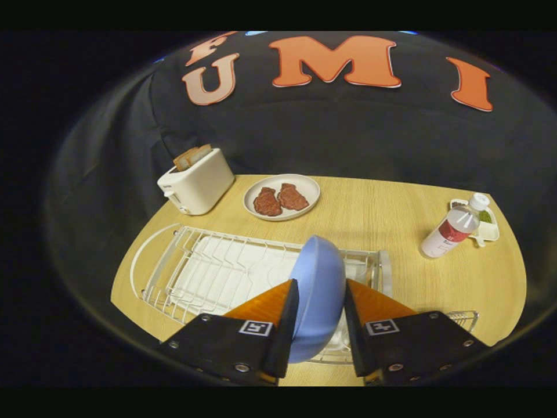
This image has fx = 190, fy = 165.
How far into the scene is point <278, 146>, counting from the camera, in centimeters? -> 57.8 cm.
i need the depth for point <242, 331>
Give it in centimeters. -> 6.9 cm.
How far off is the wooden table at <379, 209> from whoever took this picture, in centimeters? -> 39.8 cm.
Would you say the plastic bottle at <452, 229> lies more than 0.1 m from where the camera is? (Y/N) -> Y.
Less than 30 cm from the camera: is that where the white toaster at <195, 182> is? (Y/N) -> N.
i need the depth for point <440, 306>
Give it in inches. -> 8.0 in.
